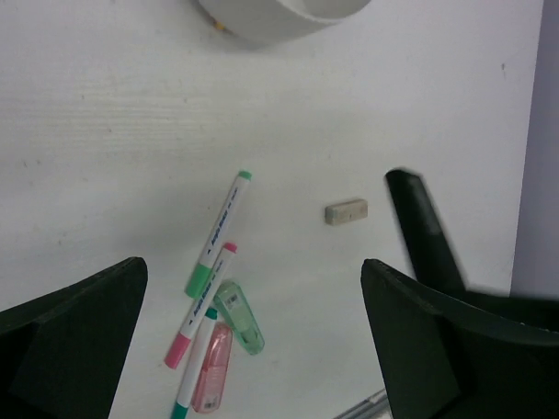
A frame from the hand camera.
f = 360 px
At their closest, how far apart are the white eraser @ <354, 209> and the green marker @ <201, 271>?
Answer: 100 millimeters
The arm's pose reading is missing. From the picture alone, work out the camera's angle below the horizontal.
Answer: 55 degrees
